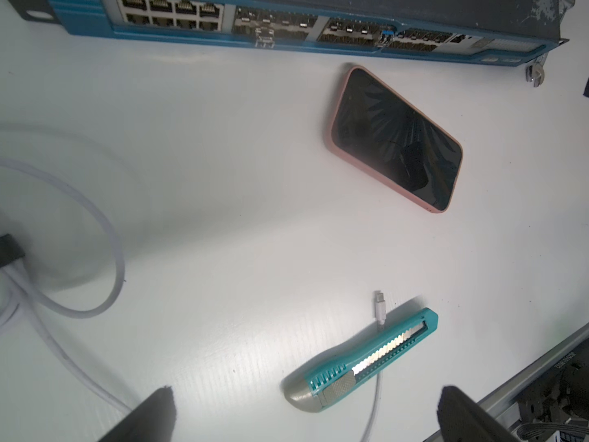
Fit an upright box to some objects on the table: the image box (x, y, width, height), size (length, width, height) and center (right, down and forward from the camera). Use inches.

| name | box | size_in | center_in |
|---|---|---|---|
| teal utility knife | [284, 308, 154, 104] | [6.0, 1.2, 0.6] | [2.6, 4.5, 9.3] |

